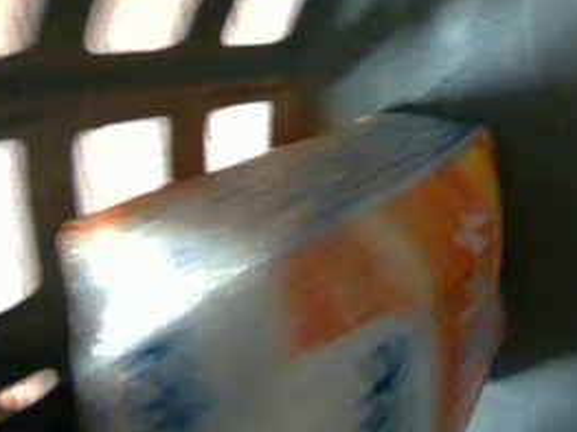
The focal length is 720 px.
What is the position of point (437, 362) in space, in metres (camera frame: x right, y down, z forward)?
(0.017, 0.017, 0.083)

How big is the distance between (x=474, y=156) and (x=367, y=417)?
0.164ft

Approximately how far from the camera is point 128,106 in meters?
0.10

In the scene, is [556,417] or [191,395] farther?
[556,417]

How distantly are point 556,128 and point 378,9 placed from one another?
0.04m

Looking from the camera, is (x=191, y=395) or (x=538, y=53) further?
(x=538, y=53)

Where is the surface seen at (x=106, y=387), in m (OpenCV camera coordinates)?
(-0.016, 0.015, 0.070)

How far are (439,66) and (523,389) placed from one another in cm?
6.3

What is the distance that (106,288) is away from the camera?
6.9 cm

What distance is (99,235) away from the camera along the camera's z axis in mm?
72

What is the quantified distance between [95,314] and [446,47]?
0.08 m

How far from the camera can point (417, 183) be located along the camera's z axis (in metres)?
0.09

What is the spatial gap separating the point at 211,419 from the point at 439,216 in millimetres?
38

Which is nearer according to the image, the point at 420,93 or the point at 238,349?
the point at 238,349

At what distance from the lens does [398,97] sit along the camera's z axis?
12.8cm

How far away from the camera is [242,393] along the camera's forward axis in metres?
0.07

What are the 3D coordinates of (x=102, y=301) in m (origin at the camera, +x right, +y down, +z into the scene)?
(-0.016, 0.008, 0.069)

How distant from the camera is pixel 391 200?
0.268ft

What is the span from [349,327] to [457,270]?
0.085 ft

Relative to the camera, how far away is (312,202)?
0.253 ft

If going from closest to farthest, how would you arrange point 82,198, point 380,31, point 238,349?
point 238,349 → point 82,198 → point 380,31

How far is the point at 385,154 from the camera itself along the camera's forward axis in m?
0.10

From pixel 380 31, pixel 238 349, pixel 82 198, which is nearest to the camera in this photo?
pixel 238 349
